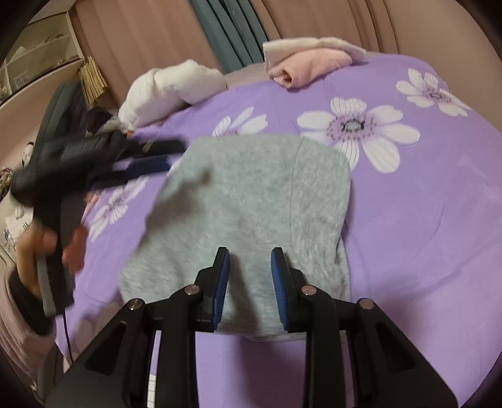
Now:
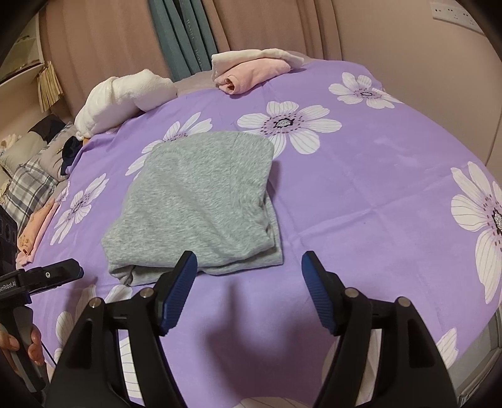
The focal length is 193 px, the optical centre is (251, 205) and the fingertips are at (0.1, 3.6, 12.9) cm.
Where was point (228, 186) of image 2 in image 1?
[288, 216]
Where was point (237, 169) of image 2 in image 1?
[301, 191]
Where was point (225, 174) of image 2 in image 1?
[285, 196]
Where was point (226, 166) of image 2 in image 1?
[286, 184]
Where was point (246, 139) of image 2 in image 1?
[314, 149]
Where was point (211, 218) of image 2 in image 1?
[260, 258]
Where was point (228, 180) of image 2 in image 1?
[289, 206]
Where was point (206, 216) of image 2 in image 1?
[252, 253]
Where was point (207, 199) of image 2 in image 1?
[255, 227]
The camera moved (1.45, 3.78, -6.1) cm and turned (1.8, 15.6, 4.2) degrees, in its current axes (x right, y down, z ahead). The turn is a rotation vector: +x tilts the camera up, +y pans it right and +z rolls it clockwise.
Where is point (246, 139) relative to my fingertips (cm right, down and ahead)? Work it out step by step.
Match in image 1: (314, 149)
Lens distortion: small
Without the rotation = (314, 149) rotated by (-1.8, -15.6, -4.2) degrees = (255, 156)
Shift in y = 156 − 139 = 17 px
Pixels from centre = 156 − 205 = -49 px
Depth = (focal length × move down − pixels from centre × move ahead) / shift = (193 × 3.78 − (-49) × (-6.1)) / 17 = (729.54 − 298.9) / 17 = 430.64 / 17 = 25.3 cm
Right of the camera ≈ -0.7 cm
Down from the camera ≈ -9.0 cm
From the fingertips = (right, down, depth) − fingertips = (-0.7, -9.0, 25.3) − (0.1, 3.6, 12.9) = (-0.8, -12.6, 12.4) cm
Would closing now pinch that exact spot? no
